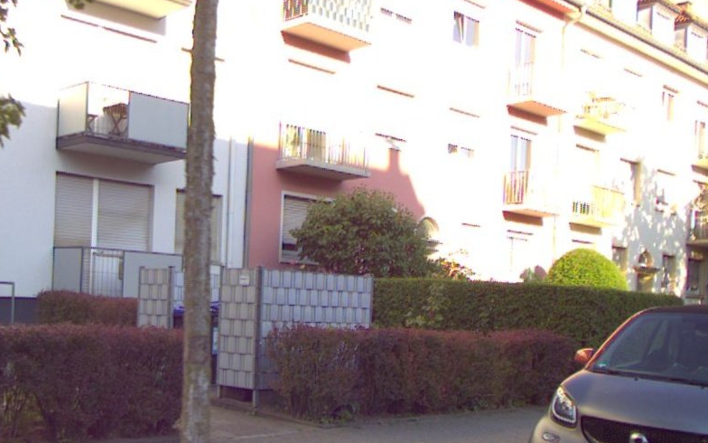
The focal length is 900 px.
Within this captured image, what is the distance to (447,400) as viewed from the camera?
11.9 metres

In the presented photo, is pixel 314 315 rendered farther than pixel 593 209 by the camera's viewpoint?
No

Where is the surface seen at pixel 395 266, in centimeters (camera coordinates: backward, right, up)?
(-1863, 80, -89)

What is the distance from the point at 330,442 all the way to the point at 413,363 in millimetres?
2464

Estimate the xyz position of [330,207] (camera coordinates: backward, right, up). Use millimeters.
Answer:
(-18753, -522, 262)

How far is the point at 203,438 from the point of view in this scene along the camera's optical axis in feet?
27.4

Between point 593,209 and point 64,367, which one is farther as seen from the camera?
point 593,209

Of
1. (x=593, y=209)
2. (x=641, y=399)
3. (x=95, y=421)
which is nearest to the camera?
(x=641, y=399)

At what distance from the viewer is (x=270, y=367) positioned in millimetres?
10560

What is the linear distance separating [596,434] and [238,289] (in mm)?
5493

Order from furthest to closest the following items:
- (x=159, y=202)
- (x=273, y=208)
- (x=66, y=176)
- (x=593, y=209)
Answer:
(x=593, y=209)
(x=273, y=208)
(x=159, y=202)
(x=66, y=176)

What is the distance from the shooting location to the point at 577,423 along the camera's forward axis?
6.43 metres

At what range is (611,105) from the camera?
107ft

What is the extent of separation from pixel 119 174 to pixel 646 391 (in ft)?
40.9

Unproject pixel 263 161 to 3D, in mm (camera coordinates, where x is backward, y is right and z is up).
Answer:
(-19812, -1998, 1272)

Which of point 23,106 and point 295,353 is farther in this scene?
point 295,353

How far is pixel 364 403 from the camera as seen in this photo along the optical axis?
430 inches

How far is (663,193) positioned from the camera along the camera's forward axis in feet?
117

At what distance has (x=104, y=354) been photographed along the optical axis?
24.7 feet

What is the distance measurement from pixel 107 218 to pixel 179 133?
2.04m

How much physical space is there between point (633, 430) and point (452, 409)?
5.81 m

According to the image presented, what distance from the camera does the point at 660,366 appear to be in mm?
6587

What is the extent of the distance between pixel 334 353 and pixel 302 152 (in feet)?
33.6
